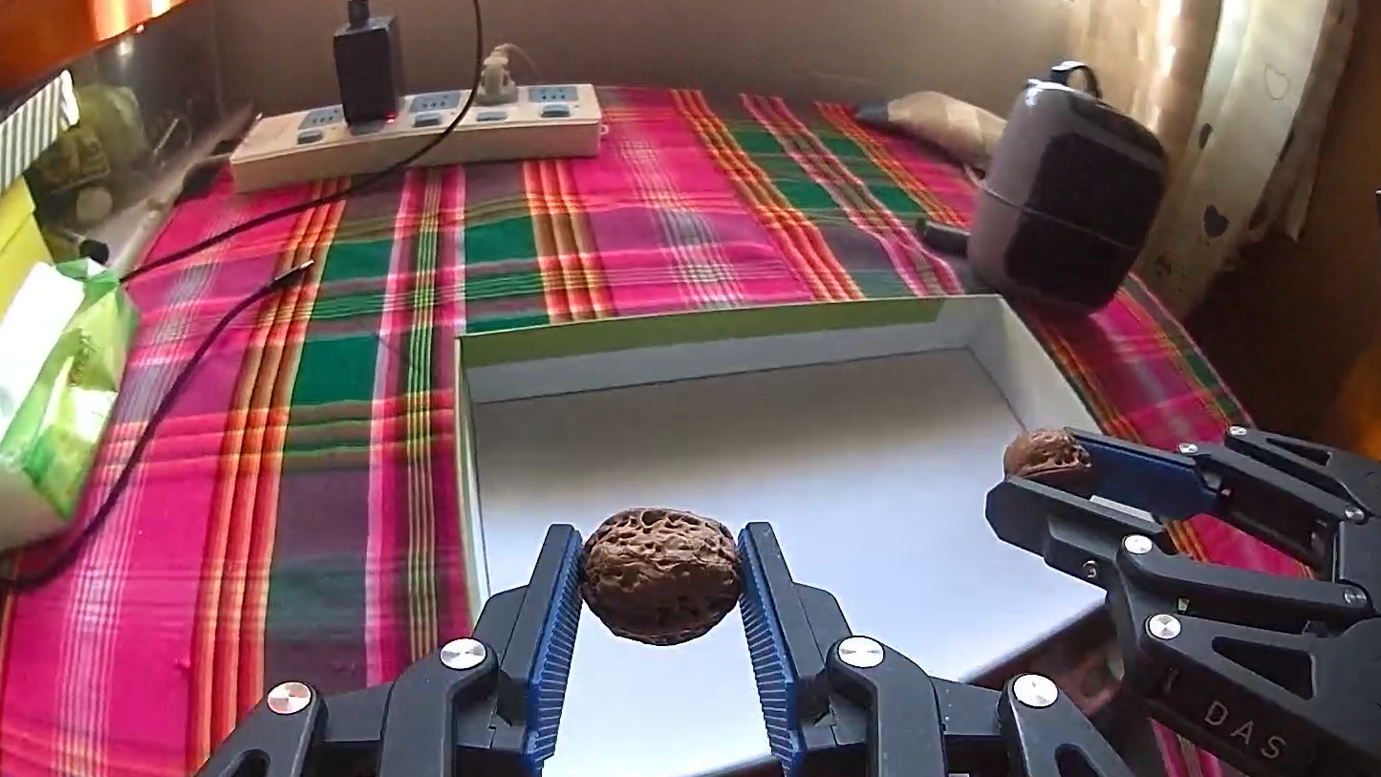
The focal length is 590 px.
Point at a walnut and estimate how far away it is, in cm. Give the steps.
Pixel: (659, 571)
Endpoints: (582, 576), (739, 576)
Size in the image = 739 − 582 = 157 px
True size ≈ 2.9 cm
Distance from the camera = focal length × true size ÷ size in the image = 590 × 2.9 ÷ 157 = 10.9 cm
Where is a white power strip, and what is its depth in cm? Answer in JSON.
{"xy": [549, 122], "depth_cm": 33.4}
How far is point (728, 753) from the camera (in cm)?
14.2
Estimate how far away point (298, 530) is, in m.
0.171
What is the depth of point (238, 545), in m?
0.162
